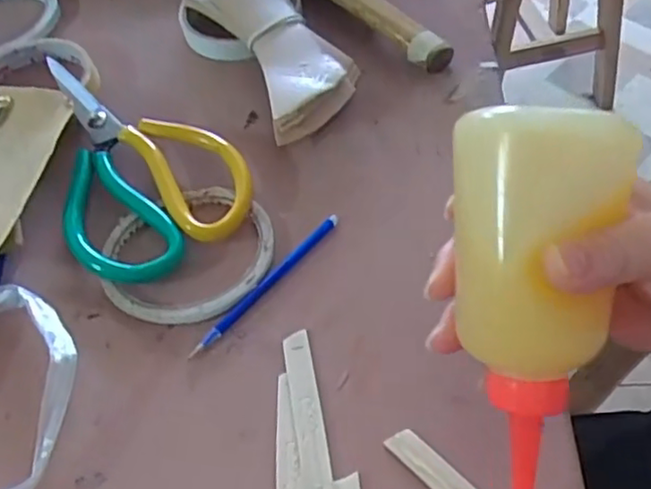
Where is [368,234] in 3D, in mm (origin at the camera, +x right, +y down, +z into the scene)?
(24, -6, 366)

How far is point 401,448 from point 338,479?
0.101ft

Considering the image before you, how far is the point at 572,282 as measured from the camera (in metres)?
0.23

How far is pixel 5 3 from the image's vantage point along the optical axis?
53.6cm

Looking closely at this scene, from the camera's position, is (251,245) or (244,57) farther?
(244,57)

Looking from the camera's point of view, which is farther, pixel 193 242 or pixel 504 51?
pixel 504 51

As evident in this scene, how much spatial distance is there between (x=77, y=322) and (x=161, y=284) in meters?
0.05

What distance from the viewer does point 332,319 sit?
13.32 inches

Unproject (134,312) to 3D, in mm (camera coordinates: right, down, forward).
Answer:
(-99, 35, 351)

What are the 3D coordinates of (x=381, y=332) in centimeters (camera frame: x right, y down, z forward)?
(2.8, 4.4, 33.2)

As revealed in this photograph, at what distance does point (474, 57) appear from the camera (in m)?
0.43

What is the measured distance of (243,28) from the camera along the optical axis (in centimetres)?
44.8

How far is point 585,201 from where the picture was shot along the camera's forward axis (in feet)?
0.77

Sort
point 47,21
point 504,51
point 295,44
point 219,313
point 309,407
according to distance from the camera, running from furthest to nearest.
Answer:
point 504,51 > point 47,21 > point 295,44 > point 219,313 > point 309,407

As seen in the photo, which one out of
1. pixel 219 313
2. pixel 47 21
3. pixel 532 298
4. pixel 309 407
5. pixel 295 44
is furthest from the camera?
pixel 47 21

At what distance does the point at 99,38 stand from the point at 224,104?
115mm

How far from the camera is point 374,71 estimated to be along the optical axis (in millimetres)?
437

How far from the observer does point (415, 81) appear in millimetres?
428

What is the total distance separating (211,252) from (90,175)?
0.10m

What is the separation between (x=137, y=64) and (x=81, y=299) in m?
0.19

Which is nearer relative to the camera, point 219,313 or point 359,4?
point 219,313

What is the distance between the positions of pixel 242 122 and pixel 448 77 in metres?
0.14

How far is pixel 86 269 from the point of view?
14.35 inches
